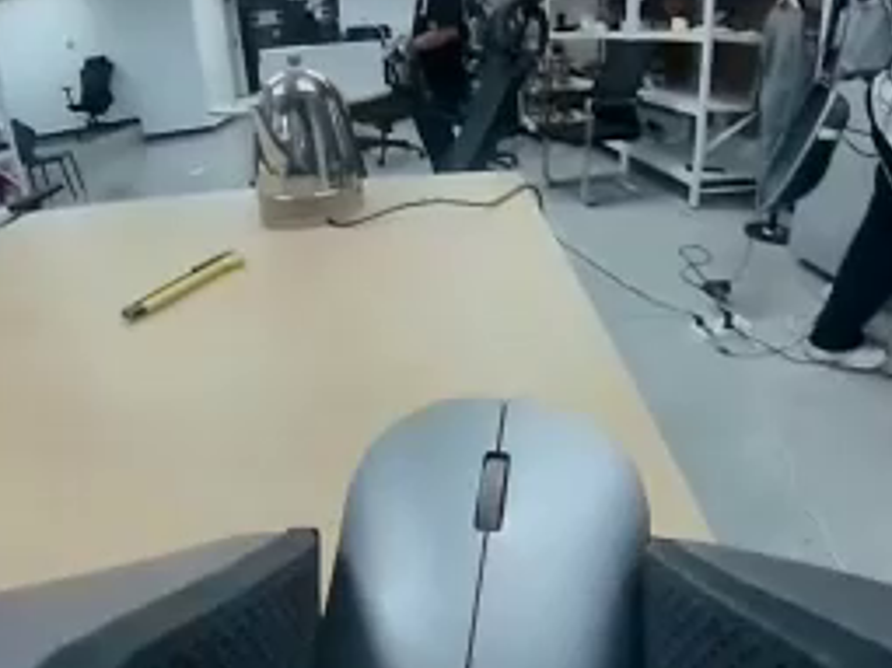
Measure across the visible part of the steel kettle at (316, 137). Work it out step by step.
True size ≈ 13.3 cm
Edge pixels: (257, 141), (355, 136)
Size in the image = √((355 - 257)² + (141 - 136)²) = 98 px
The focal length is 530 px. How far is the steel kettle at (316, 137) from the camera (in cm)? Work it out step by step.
Depth = focal length × true size / size in the image = 530 × 13.3 / 98 = 71.9 cm
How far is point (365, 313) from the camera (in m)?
0.494
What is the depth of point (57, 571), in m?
0.226
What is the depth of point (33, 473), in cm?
29.1
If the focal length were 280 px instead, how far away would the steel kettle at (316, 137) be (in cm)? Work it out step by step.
Depth = focal length × true size / size in the image = 280 × 13.3 / 98 = 38.0 cm
